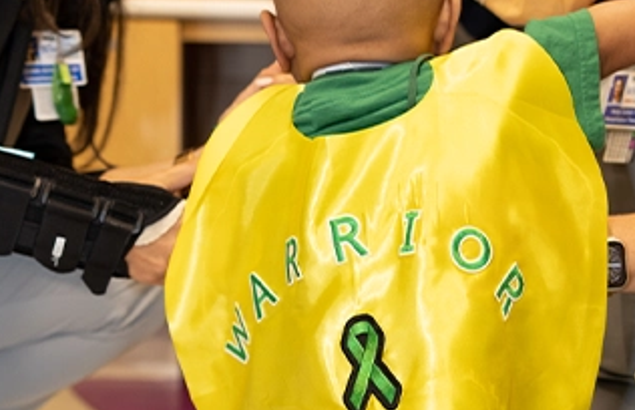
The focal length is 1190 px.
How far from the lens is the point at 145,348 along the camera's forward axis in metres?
2.90

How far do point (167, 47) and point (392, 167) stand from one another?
4.93 feet

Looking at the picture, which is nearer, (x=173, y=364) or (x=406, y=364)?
(x=406, y=364)

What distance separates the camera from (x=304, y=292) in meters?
1.07

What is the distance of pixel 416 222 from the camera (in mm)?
1035

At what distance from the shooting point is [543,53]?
1.08 m

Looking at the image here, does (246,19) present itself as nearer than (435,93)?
No

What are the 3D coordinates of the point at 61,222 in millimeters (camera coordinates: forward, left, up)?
(1241, 261, -17)

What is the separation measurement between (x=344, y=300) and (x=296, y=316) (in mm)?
52

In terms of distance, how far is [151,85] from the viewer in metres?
2.49

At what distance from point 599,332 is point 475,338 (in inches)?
5.4

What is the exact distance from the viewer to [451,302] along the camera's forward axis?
1.02 metres

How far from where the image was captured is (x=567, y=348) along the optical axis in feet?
3.53

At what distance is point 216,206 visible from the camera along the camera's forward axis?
1.15 meters

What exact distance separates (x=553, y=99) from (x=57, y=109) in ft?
2.59

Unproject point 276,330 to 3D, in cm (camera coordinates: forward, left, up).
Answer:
(109, 4, -11)

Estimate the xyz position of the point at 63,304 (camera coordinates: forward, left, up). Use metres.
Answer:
(1.68, 0.35, -0.14)

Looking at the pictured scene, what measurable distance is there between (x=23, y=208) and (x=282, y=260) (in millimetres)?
303

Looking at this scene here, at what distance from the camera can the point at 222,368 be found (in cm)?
114

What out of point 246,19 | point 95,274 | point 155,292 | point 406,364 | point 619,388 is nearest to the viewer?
point 406,364

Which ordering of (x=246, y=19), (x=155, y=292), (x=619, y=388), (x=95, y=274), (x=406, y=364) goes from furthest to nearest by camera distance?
(x=246, y=19)
(x=155, y=292)
(x=619, y=388)
(x=95, y=274)
(x=406, y=364)

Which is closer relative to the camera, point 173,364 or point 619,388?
point 619,388

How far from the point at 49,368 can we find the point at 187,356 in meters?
0.64
